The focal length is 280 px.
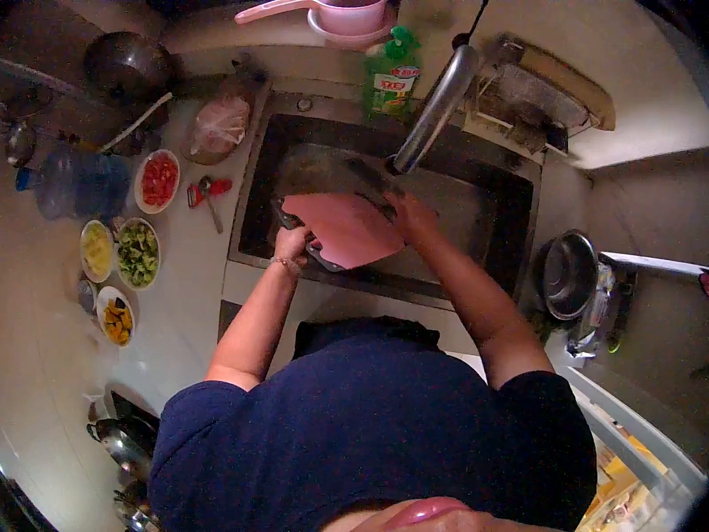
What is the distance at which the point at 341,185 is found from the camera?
753mm

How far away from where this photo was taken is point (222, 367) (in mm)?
335

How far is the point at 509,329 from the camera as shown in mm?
303

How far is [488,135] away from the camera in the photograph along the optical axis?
47.4 centimetres

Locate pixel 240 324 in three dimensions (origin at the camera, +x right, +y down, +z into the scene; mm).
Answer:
(-169, 87, 377)

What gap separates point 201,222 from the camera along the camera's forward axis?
0.598 metres

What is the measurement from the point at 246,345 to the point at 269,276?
0.115m

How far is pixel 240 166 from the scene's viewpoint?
1.919 ft

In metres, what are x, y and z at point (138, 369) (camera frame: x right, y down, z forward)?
(-0.674, 0.325, 0.617)

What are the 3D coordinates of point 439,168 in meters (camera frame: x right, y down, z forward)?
(0.219, -0.250, 0.647)

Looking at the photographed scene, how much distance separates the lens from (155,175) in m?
0.548

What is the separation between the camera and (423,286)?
63.6 centimetres

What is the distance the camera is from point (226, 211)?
596 millimetres
